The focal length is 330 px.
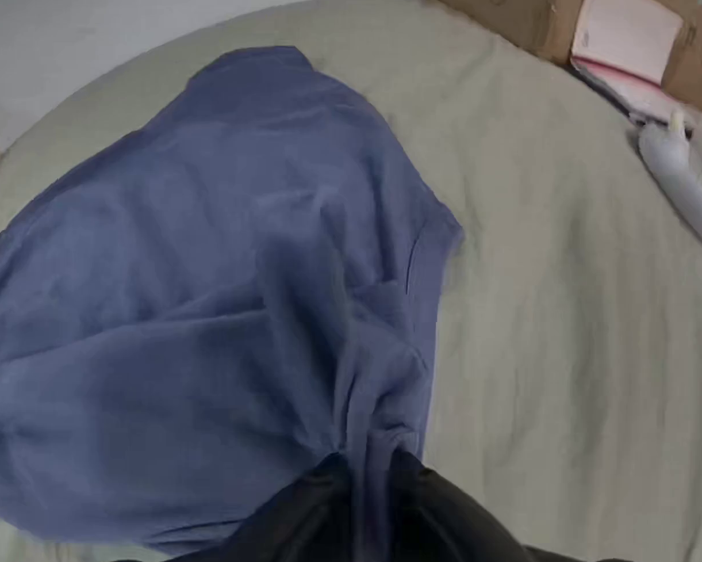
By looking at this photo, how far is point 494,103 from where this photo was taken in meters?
0.258

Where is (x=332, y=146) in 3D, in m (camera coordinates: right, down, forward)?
(-0.014, -0.093, 0.215)

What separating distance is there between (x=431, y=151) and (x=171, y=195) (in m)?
0.184

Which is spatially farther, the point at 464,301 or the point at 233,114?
the point at 233,114

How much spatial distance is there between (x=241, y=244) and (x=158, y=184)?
0.100m

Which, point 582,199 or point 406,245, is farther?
point 582,199

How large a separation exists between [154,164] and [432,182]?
21.1 cm

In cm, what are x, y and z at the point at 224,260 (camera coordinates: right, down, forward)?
(-7.2, -1.3, 17.7)

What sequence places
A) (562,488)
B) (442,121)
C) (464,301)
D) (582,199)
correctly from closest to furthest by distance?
1. (562,488)
2. (464,301)
3. (582,199)
4. (442,121)

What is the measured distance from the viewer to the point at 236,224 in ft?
0.614

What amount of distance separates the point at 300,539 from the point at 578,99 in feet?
1.434

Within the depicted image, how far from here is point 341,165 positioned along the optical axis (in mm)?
204

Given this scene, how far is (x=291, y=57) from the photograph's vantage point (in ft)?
0.941

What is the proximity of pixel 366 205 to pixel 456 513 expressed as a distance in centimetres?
15.8

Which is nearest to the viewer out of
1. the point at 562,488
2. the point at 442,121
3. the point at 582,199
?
the point at 562,488

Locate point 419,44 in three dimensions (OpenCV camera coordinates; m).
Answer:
(0.085, -0.317, 0.358)

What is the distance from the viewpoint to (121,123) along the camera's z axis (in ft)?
1.118

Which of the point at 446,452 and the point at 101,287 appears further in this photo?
the point at 101,287

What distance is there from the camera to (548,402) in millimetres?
124

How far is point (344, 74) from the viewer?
0.305 meters

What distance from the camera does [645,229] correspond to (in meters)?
0.174

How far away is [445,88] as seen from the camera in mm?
274

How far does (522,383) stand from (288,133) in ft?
0.725
